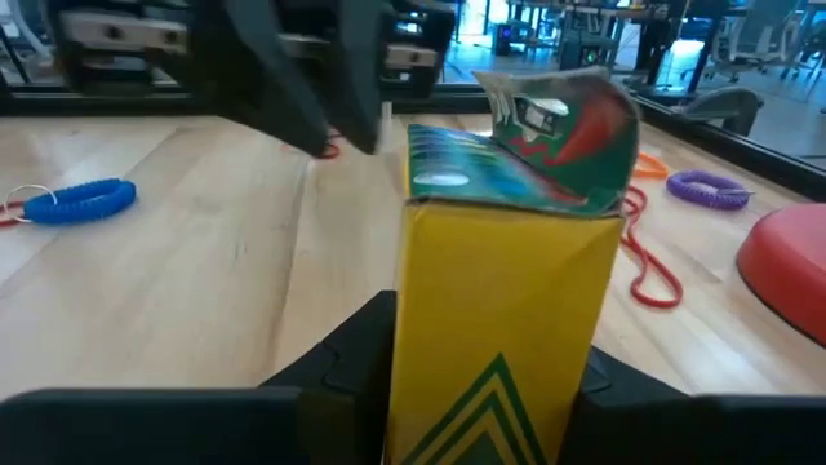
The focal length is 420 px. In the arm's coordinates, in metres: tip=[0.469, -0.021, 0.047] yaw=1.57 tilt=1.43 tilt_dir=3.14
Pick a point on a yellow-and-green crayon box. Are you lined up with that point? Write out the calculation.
Yellow-and-green crayon box: at (506, 262)
Spot straight below the gripper: (436, 446)
Gap right in the image ≈ 0.000 m
Gap up in the image ≈ -0.043 m (as if seen from straight overhead; perspective puts the point's pixel above the landing spot)
Image right, in the arm's axes = (cos(yaw), sin(yaw)) = (cos(1.57), sin(1.57)) = (0.001, 1.000)
Image up, in the arm's axes = (-sin(yaw), cos(yaw)) = (-1.000, 0.001)
Move = gap right × image right + gap up × image up = 0.000 × (0.001, 1.000) + (-0.043) × (-1.000, 0.001) = (0.043, 0.000) m
Goal = tip + move = (0.469, -0.021) + (0.043, 0.000) = (0.512, -0.021) m
Distance to move = √(0.043² + 0.000²) = 0.043 m
Lined up (within 0.02 m)? 0.043 ≥ 0.02, so no
